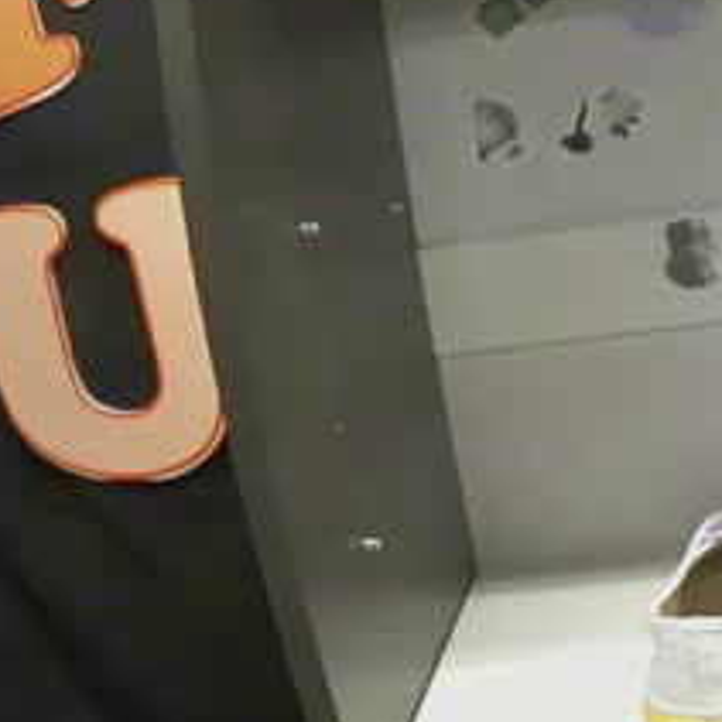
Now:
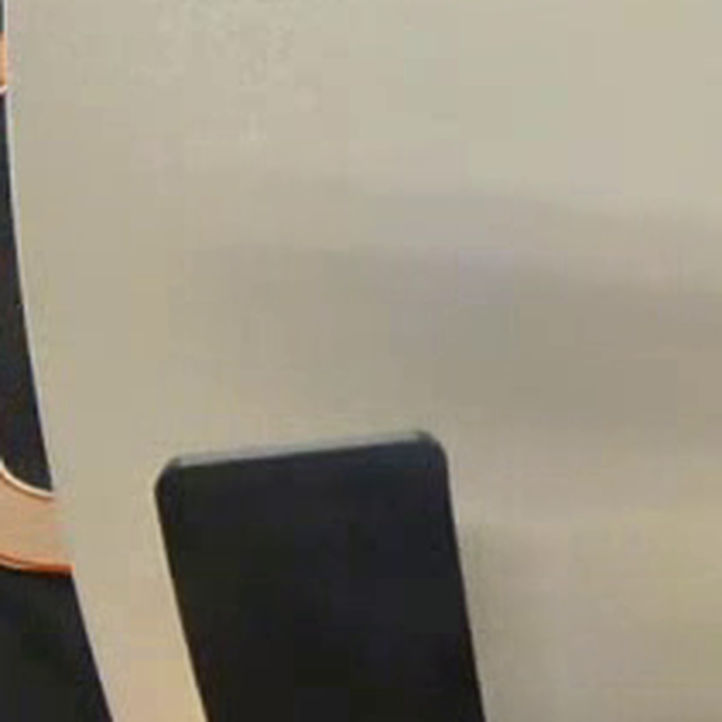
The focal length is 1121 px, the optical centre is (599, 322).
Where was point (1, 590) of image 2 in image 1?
[88, 501]
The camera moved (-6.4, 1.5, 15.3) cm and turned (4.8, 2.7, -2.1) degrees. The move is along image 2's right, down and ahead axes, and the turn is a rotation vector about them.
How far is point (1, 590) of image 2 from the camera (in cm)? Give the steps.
In image 1: (88, 501)
Lens distortion: too large to triangulate
Depth ≈ 72.5 cm
